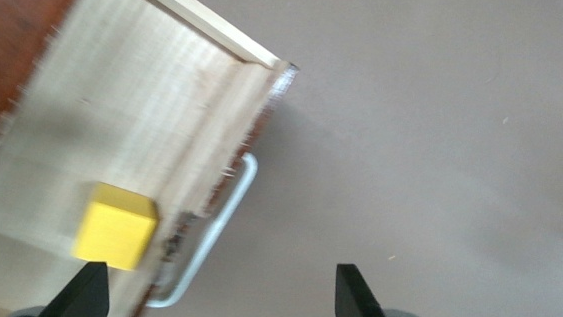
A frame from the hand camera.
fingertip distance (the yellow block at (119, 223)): 17.0 centimeters
